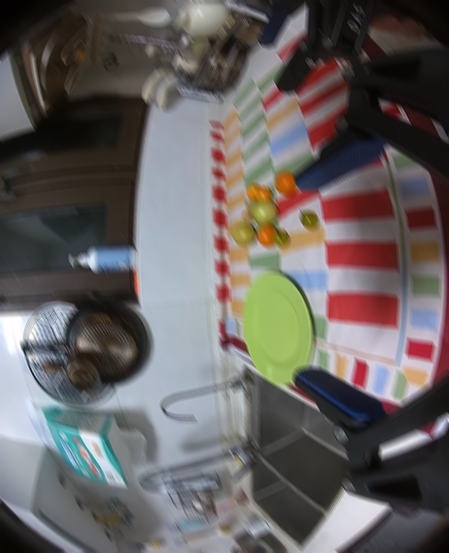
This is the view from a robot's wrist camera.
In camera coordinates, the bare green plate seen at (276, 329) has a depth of 402 millimetres.
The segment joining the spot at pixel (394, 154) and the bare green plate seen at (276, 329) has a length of 362 millimetres.
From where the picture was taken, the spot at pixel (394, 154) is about 164 millimetres away.
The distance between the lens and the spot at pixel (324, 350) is 295 millimetres.
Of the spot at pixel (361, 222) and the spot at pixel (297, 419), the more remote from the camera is the spot at pixel (297, 419).
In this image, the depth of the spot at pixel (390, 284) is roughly 199 millimetres.
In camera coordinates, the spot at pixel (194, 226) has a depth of 582 millimetres.
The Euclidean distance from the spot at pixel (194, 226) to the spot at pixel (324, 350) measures 454 millimetres.
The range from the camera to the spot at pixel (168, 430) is 526 millimetres.
